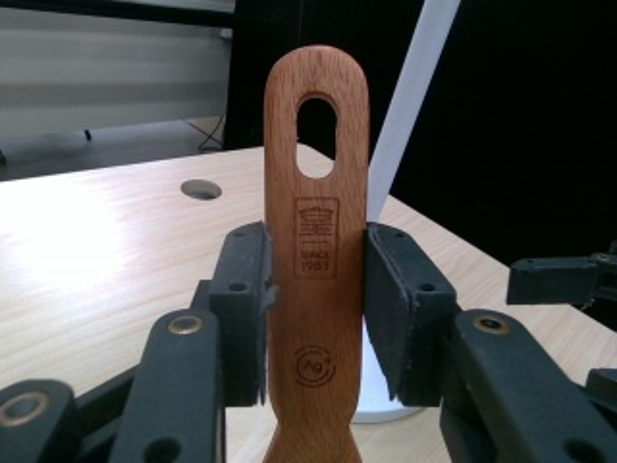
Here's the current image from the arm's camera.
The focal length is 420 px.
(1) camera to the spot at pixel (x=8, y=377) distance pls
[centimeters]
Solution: Maybe 24.9 cm.
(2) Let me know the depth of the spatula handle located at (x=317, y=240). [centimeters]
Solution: Roughly 9.3 cm.
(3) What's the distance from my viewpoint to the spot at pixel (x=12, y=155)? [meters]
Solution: Roughly 1.637 m from the viewpoint.
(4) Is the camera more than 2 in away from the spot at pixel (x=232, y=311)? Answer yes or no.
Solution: yes
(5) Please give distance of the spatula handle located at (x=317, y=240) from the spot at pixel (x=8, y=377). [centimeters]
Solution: Looks like 26.4 cm.
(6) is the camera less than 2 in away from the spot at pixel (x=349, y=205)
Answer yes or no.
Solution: no
